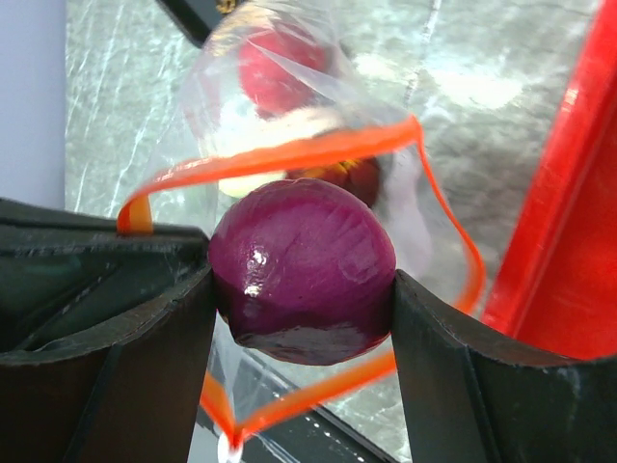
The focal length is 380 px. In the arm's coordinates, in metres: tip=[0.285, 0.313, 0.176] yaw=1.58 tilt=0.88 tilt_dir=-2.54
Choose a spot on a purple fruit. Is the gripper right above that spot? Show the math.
Purple fruit: pixel (303, 259)
Going straight down, the gripper lands at: (302, 276)
Gap right in the picture ≈ 0.016 m
Gap up in the picture ≈ 0.015 m
Picture right, in the arm's axes = (cos(yaw), sin(yaw)) = (cos(1.58), sin(1.58)) = (-0.009, 1.000)
Picture up, in the arm's axes = (-sin(yaw), cos(yaw)) = (-1.000, -0.009)
Move = gap right × picture right + gap up × picture up = 0.016 × (-0.009, 1.000) + 0.015 × (-1.000, -0.009) = (-0.015, 0.016) m
Goal = tip + move = (0.285, 0.313) + (-0.015, 0.016) = (0.270, 0.329) m
Distance to move = √((-0.015)² + 0.016²) = 0.022 m
Lined up (within 0.02 m)? 0.022 ≥ 0.02, so no
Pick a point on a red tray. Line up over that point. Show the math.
Red tray: pixel (553, 296)
Going straight down, the gripper lands at: (302, 276)
Gap right in the picture ≈ 0.080 m
Gap up in the picture ≈ -0.041 m
Picture right, in the arm's axes = (cos(yaw), sin(yaw)) = (cos(1.58), sin(1.58)) = (-0.009, 1.000)
Picture up, in the arm's axes = (-sin(yaw), cos(yaw)) = (-1.000, -0.009)
Move = gap right × picture right + gap up × picture up = 0.080 × (-0.009, 1.000) + (-0.041) × (-1.000, -0.009) = (0.040, 0.080) m
Goal = tip + move = (0.285, 0.313) + (0.040, 0.080) = (0.325, 0.393) m
Distance to move = √(0.040² + 0.080²) = 0.089 m
Lined up to begin with (within 0.02 m)? 0.089 ≥ 0.02, so no
